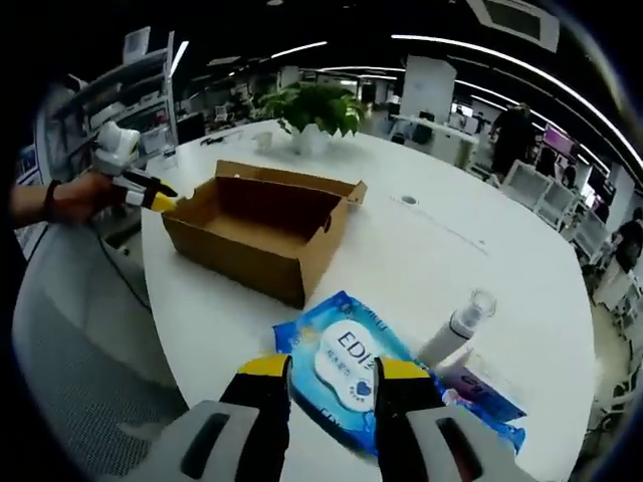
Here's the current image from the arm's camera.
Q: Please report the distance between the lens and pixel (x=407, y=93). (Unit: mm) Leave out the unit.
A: 3861
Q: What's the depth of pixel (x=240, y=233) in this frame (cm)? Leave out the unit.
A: 37.8
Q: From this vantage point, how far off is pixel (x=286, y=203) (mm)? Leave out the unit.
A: 371
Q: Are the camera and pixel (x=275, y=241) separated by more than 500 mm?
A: No
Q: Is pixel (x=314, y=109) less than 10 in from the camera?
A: No
